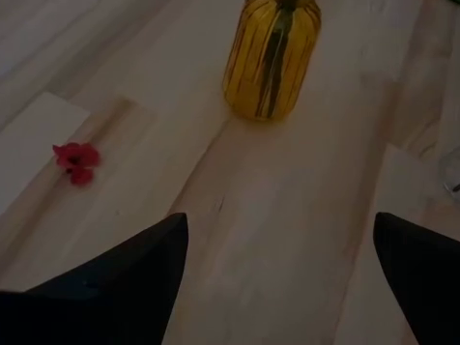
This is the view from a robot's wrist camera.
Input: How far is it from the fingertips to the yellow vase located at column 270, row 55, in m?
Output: 0.150
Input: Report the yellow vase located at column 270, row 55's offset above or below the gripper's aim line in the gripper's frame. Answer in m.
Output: up: 0.058
